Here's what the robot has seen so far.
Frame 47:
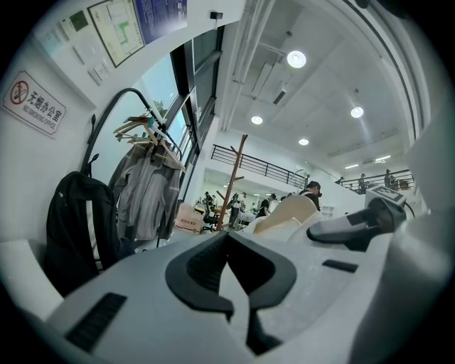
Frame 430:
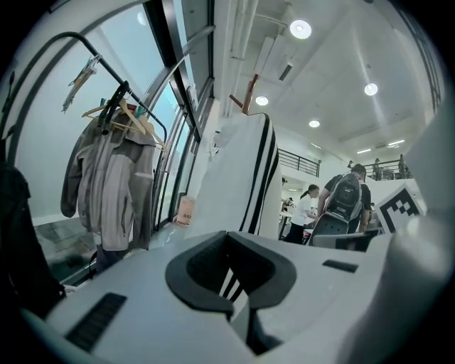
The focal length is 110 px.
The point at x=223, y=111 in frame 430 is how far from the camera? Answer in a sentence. From the lens, the point at x=223, y=111 in frame 430 is about 446 cm away.
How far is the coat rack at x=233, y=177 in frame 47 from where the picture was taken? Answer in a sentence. The estimated depth of the coat rack at x=233, y=177 in frame 47 from the camera is 84 cm.
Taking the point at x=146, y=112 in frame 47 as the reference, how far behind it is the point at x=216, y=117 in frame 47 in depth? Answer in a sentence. From the viewpoint, the point at x=216, y=117 in frame 47 is farther than the point at x=146, y=112 in frame 47 by approximately 375 cm.
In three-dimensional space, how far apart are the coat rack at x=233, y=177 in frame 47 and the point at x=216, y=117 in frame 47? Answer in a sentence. A string stretched from the coat rack at x=233, y=177 in frame 47 to the point at x=216, y=117 in frame 47 would measure 435 cm.
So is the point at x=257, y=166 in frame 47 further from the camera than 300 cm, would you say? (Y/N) Y.
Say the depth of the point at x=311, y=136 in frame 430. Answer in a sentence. The camera's distance to the point at x=311, y=136 in frame 430 comes out to 495 cm.
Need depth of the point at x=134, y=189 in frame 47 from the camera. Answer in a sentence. The point at x=134, y=189 in frame 47 has a depth from the camera of 68 cm.
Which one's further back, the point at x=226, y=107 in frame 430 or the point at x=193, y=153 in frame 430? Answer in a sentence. For the point at x=226, y=107 in frame 430 versus the point at x=193, y=153 in frame 430, the deeper object is the point at x=226, y=107 in frame 430.
